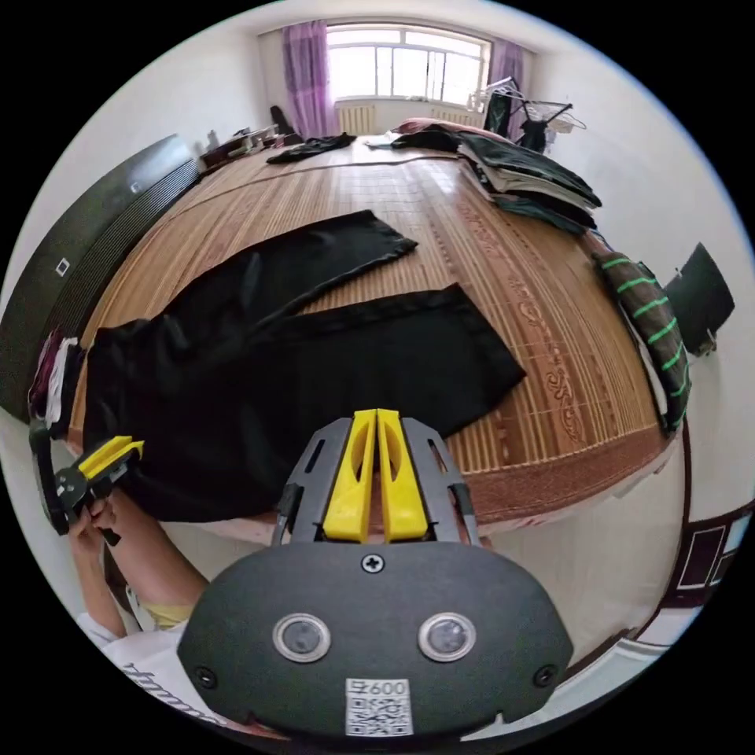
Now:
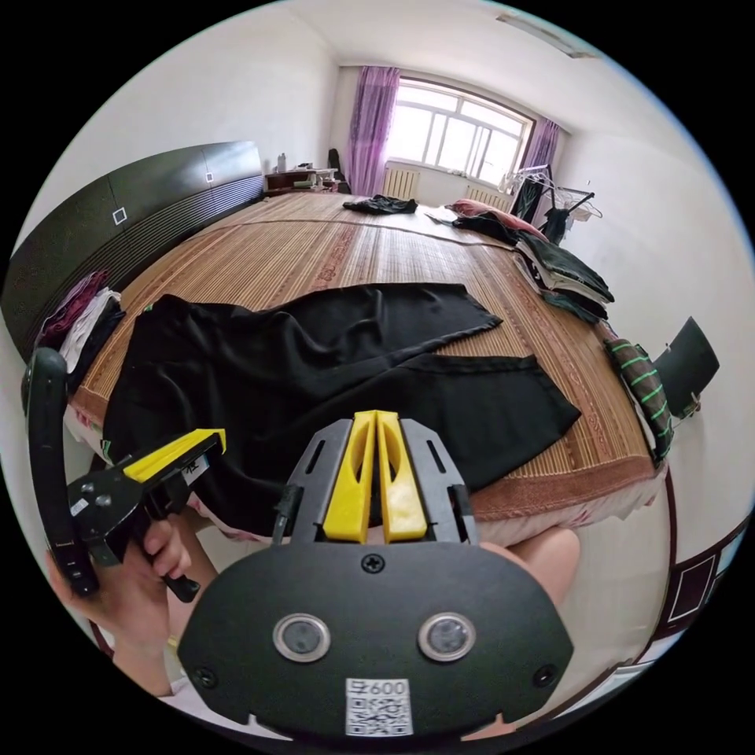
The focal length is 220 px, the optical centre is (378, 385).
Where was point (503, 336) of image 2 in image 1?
[417, 264]
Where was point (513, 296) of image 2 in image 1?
[446, 208]
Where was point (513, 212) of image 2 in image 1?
[485, 128]
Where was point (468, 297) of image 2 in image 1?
[376, 224]
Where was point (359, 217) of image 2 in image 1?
[279, 168]
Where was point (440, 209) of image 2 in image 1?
[384, 135]
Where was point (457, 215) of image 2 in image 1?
[400, 135]
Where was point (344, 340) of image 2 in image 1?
[207, 327]
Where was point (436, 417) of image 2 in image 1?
[280, 399]
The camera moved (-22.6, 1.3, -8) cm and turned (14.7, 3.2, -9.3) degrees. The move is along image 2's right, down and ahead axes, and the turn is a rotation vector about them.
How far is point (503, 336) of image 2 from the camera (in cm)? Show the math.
In image 1: (417, 264)
Lens distortion: too large to triangulate
Estimated depth: about 46.6 cm
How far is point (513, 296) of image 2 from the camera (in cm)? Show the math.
In image 1: (446, 208)
Lens distortion: too large to triangulate
Estimated depth: about 56.7 cm
